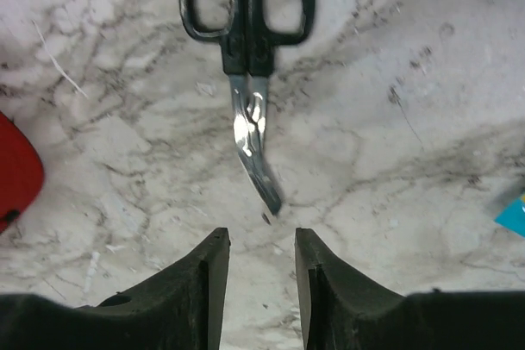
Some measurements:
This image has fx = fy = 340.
The along-axis distance from the fingertips to the red lid @ x=21, y=171 works out to 2.6 inches.
Taken left-right from the claw, the red lid @ x=21, y=171 is located 6.0 inches to the left.
